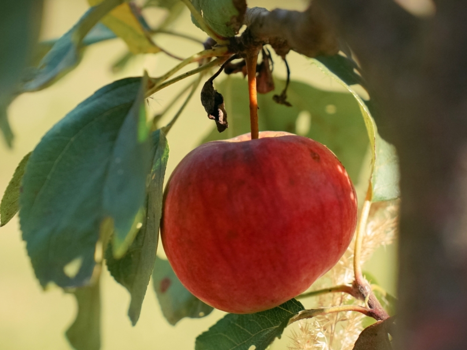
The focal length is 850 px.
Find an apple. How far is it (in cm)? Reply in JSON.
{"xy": [256, 218], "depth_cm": 28.1}
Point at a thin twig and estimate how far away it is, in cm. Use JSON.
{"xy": [329, 311], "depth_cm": 31.3}
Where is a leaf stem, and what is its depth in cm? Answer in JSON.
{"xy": [361, 237], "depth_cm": 34.0}
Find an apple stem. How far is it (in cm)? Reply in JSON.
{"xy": [252, 92], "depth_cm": 31.1}
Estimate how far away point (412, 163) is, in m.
0.181
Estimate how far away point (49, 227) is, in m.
0.258
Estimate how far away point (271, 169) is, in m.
0.287
